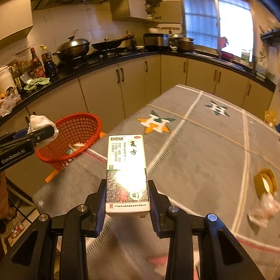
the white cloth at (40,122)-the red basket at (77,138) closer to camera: the white cloth
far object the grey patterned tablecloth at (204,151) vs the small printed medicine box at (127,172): the grey patterned tablecloth
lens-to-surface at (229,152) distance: 275 millimetres
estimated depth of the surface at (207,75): 1218 millimetres
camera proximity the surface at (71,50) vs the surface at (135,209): the surface at (135,209)
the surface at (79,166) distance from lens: 250 millimetres
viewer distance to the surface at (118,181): 101 millimetres
